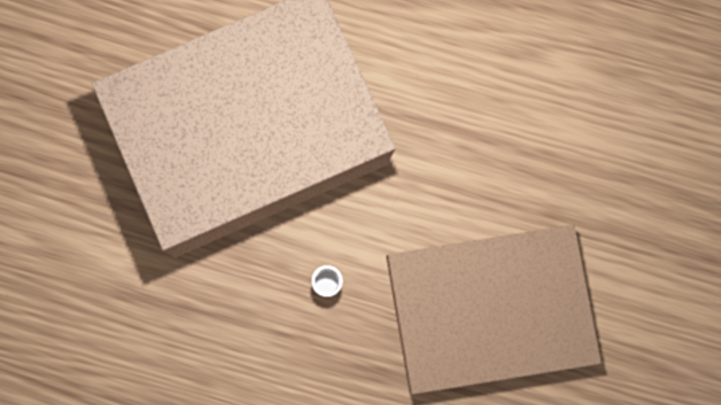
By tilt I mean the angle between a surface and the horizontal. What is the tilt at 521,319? Around 0 degrees.
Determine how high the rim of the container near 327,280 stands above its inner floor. Around 1.2 inches.
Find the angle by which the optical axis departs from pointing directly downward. Around 9 degrees.
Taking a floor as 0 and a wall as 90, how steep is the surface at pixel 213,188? Around 0 degrees.
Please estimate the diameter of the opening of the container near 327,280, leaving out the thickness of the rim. Around 1.1 inches.
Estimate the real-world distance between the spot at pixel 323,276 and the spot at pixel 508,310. Around 8.0 inches.
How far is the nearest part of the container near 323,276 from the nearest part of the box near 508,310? Around 2.1 inches.
